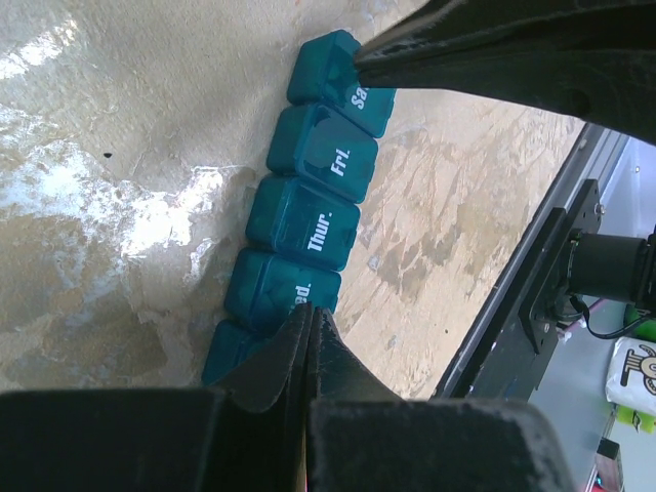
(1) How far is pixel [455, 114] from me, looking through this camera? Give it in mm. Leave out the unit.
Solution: 247
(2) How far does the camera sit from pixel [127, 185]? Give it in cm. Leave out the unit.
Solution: 12.4
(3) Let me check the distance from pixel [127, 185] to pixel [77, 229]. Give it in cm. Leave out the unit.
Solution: 2.0
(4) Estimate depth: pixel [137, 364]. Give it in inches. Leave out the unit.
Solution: 5.3
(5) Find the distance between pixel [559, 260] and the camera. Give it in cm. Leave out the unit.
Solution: 37.8
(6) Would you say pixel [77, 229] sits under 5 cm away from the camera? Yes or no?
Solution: no
